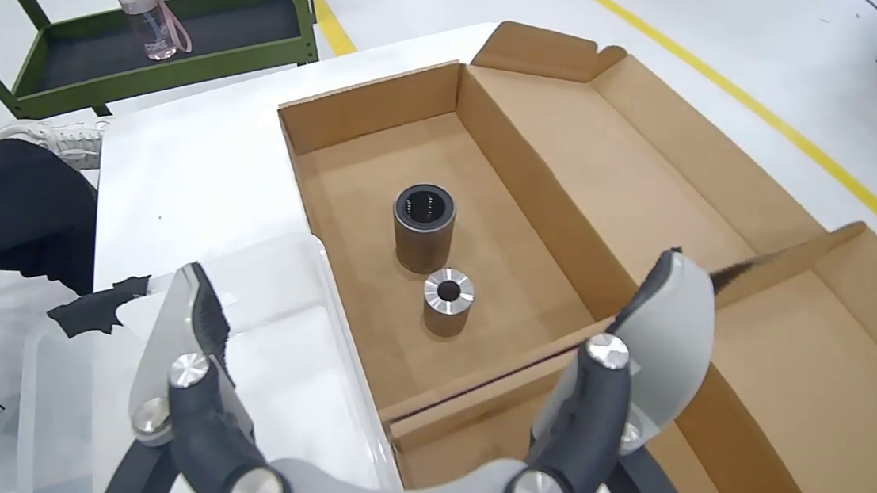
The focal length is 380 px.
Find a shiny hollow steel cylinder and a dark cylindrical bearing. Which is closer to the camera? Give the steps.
Shiny hollow steel cylinder: pixel (447, 288), depth ≈ 29.5 cm
Dark cylindrical bearing: pixel (425, 209), depth ≈ 33.3 cm
Comparison: 29.5 < 33.3
Closer to the camera: shiny hollow steel cylinder
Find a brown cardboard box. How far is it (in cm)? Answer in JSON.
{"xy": [573, 166], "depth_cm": 34.4}
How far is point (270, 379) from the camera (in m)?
0.306
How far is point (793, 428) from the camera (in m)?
0.216
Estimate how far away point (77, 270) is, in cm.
53.6
